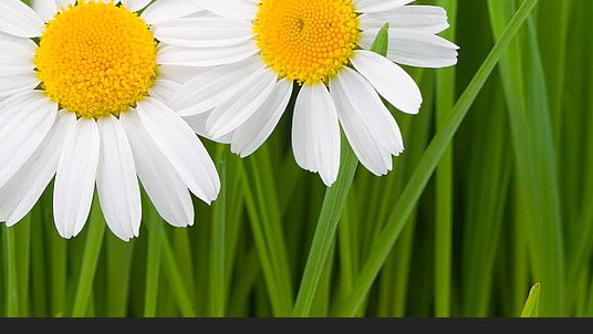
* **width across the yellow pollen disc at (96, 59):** 1.5 cm
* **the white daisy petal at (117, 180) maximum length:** 1.5 cm
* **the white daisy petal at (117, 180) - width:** 0.5 cm
